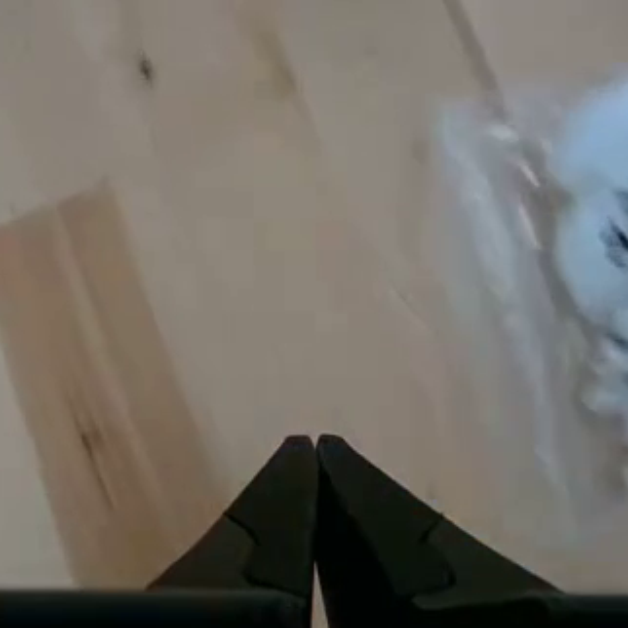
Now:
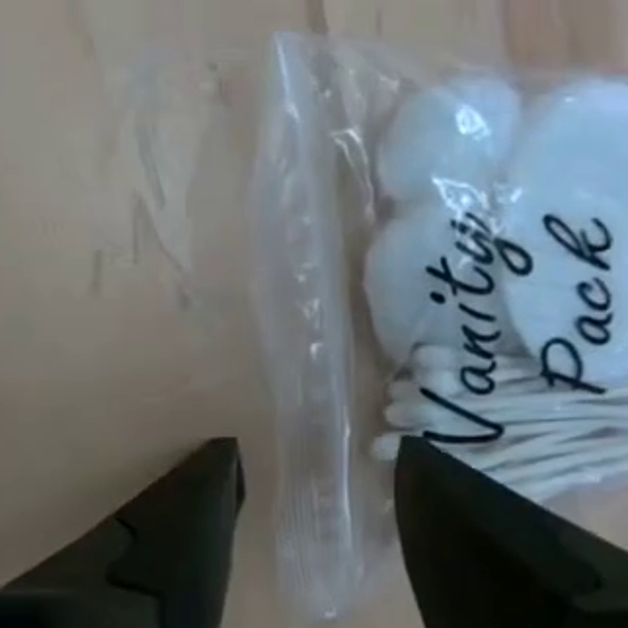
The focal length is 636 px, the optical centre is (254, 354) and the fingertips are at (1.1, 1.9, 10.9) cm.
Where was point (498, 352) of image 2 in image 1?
out of view
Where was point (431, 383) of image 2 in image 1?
out of view
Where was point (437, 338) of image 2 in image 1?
out of view
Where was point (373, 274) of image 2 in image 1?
[561, 253]
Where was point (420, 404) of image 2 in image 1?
[624, 359]
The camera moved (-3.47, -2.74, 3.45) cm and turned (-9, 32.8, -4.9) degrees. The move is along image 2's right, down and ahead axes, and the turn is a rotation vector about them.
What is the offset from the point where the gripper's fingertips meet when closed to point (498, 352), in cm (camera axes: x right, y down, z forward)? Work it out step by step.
Same point in image 1: out of view, so can't triangulate
Depth ~ 10.5 cm
Right of the camera = (x - centre x) * depth / focal length = (498 - 254) * 10.5 / 636 = 4.0 cm
Down from the camera = (y - centre y) * depth / focal length = (352 - 354) * 10.5 / 636 = 0.0 cm
From the fingertips = (right, down, depth) - fingertips = (4.0, 0.0, 10.5) - (1.1, 1.9, 10.9) = (2.9, -1.9, -0.4) cm
Between the fingers? no
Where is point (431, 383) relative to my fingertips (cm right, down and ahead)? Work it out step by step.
Same point in image 1: out of view, so can't triangulate
Depth ~ 10.3 cm
Right of the camera = (x - centre x) * depth / focal length = (431 - 254) * 10.3 / 636 = 2.9 cm
Down from the camera = (y - centre y) * depth / focal length = (383 - 354) * 10.3 / 636 = 0.5 cm
From the fingertips = (right, down, depth) - fingertips = (2.9, 0.5, 10.3) - (1.1, 1.9, 10.9) = (1.8, -1.4, -0.6) cm
Between the fingers? maybe
